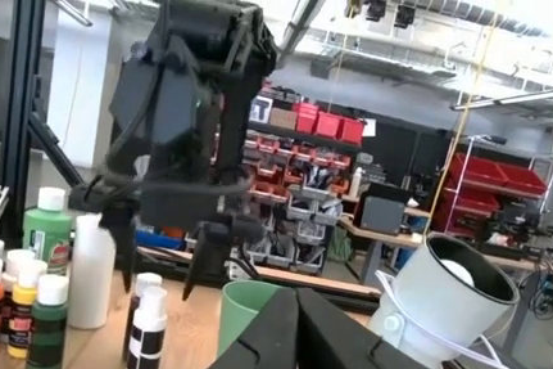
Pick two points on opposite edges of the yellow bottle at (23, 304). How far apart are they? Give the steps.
Actual size ≈ 10.2 cm
Edge pixels: (11, 355), (34, 260)
Apparent size = sqrt((34 - 11)^2 + (355 - 260)^2) = 98 px
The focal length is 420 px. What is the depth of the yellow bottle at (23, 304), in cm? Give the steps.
Distance = focal length * actual size / apparent size = 420 * 10.2 / 98 = 43.7 cm
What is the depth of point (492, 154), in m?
4.54
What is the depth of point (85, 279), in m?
0.50
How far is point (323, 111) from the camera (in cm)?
223.0
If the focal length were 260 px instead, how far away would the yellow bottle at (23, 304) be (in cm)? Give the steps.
Distance = focal length * actual size / apparent size = 260 * 10.2 / 98 = 27.1 cm
